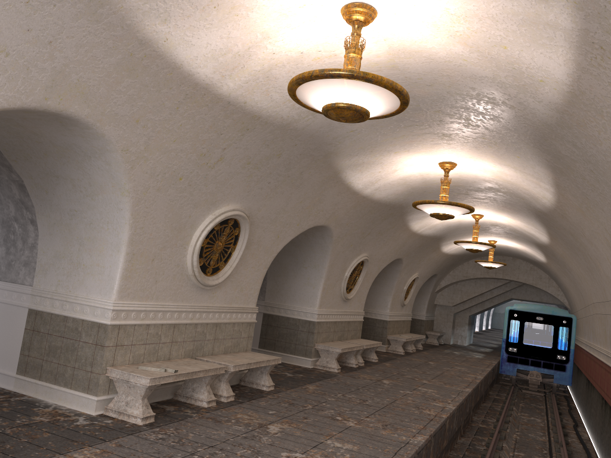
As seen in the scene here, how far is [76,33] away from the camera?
399 cm

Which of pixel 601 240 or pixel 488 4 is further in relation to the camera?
pixel 601 240

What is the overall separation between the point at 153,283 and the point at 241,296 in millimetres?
2160

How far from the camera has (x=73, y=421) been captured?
5.40 meters

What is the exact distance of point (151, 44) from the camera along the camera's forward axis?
442 centimetres

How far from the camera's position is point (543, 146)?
20.0 feet

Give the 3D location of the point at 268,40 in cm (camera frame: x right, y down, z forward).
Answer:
(-34, -173, 484)

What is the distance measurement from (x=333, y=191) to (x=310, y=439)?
4.30 m

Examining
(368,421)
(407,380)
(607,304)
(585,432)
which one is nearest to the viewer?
(368,421)

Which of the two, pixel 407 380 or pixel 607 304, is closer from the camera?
pixel 607 304

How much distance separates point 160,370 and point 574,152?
16.7ft

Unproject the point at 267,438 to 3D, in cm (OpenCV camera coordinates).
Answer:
(-42, 227, 573)

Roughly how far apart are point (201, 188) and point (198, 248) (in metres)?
0.87

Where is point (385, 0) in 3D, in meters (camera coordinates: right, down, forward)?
(0.64, -1.82, 4.21)

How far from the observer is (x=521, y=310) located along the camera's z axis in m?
17.5

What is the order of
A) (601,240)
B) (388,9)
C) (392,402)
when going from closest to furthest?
(388,9)
(601,240)
(392,402)

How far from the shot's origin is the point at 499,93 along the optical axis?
530 cm

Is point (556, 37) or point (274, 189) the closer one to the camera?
point (556, 37)

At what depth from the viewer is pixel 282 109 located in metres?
6.10

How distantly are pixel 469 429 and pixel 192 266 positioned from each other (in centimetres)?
832

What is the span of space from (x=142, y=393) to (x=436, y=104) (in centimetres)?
465

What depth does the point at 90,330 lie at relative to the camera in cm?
593

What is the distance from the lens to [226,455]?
16.4ft
